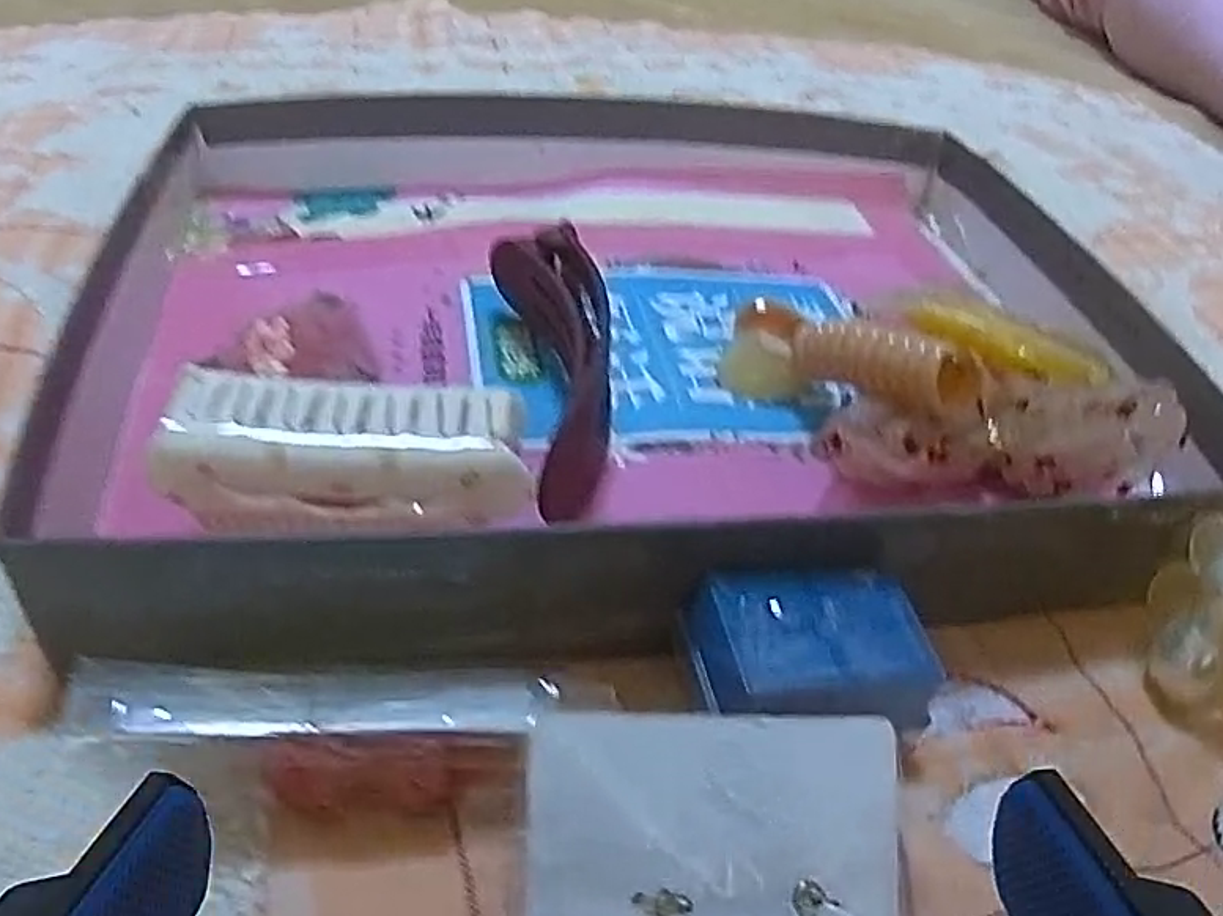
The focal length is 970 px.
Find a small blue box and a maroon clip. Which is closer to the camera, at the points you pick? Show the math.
Small blue box: at (767, 636), depth ≈ 16.7 cm
Maroon clip: at (548, 274), depth ≈ 25.1 cm
Compare the depths: 16.7 < 25.1
Closer: small blue box
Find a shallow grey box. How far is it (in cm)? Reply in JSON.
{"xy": [513, 594], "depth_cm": 17.1}
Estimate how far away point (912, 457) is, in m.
0.216
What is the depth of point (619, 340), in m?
0.275
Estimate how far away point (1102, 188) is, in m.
0.441
